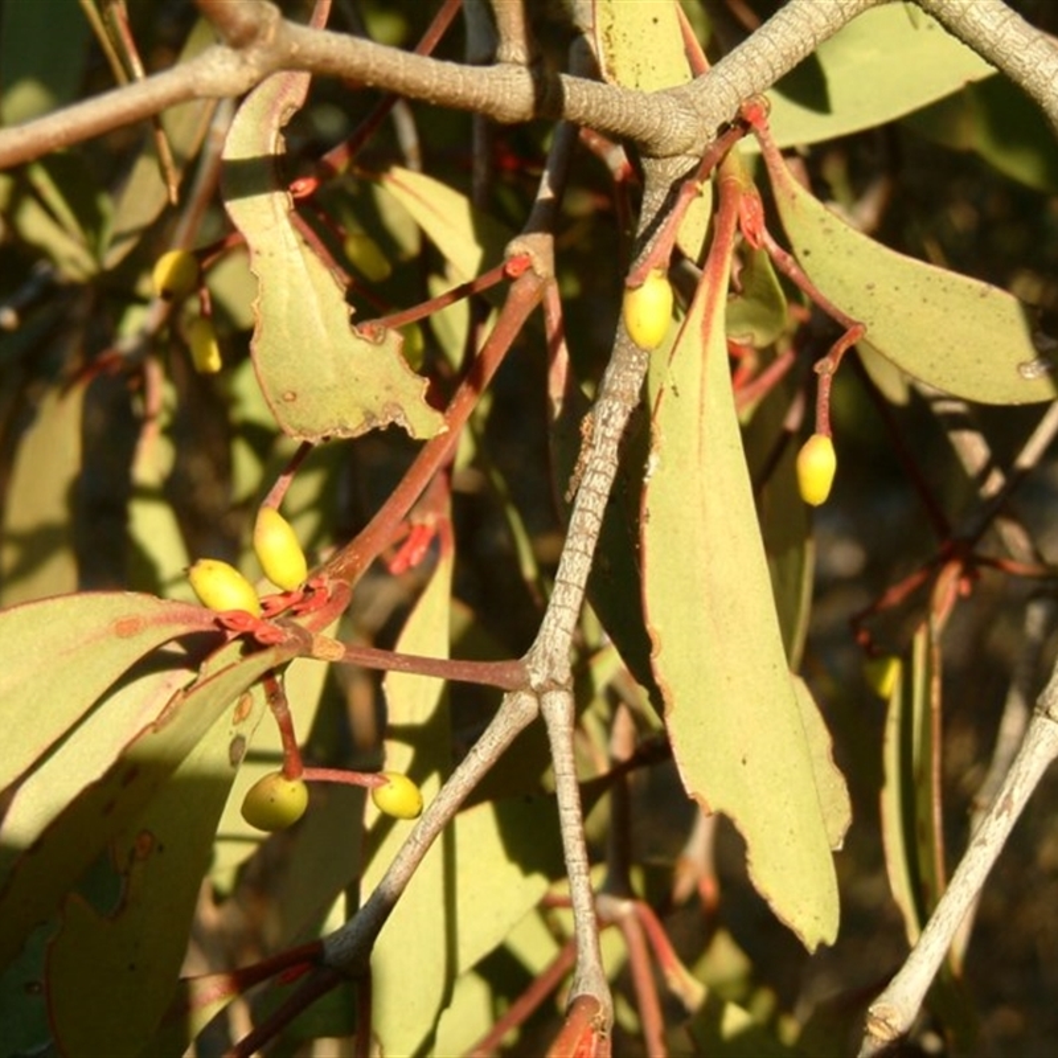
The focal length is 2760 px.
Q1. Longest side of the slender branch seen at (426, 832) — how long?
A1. 3.9 centimetres

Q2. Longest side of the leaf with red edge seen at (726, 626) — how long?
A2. 8.0 centimetres

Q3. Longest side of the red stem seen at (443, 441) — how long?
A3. 4.5 centimetres

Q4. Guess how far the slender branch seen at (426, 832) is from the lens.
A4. 31.2 centimetres

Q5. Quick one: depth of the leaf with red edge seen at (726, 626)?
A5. 32.0 centimetres

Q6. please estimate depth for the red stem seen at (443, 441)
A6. 34.3 centimetres

